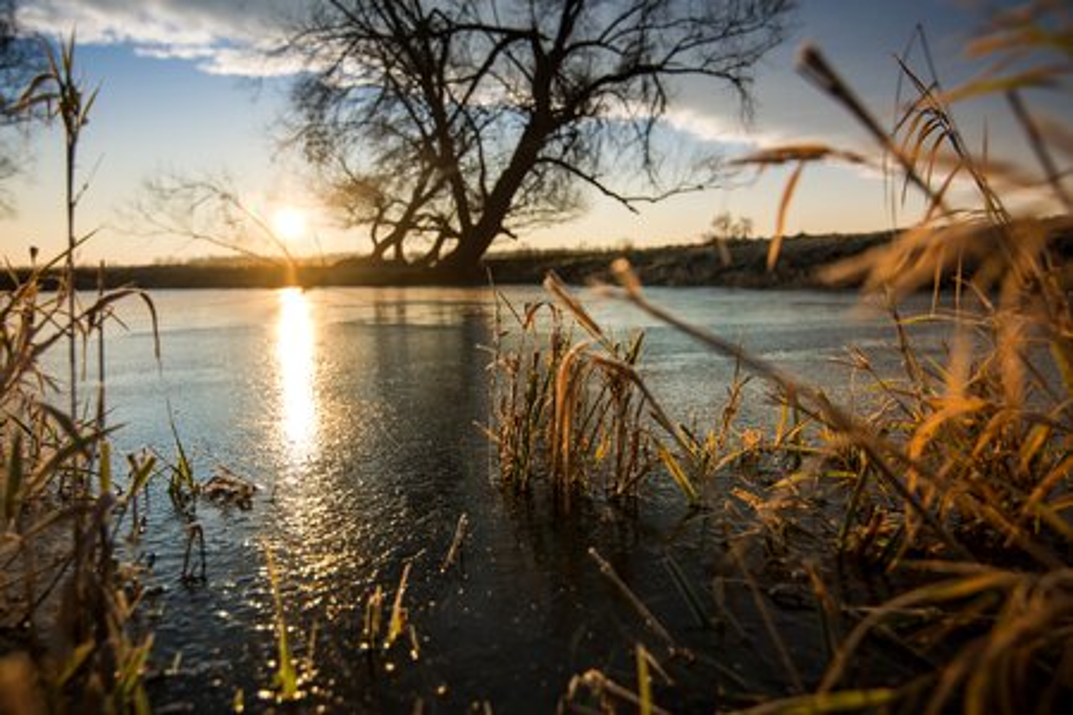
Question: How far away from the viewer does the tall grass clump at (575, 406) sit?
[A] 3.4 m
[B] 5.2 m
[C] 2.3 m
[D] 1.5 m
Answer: C

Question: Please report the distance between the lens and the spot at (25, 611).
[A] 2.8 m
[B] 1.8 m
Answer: B

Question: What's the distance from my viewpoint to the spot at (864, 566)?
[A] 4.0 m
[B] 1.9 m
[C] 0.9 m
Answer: B

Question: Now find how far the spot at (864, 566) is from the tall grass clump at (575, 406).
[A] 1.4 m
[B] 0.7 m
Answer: B

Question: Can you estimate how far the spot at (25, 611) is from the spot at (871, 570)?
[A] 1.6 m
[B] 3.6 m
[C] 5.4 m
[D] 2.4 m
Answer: A

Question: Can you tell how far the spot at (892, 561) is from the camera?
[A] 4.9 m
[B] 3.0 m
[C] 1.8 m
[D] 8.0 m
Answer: C

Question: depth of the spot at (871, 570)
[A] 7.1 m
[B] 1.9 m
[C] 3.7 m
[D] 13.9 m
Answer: B

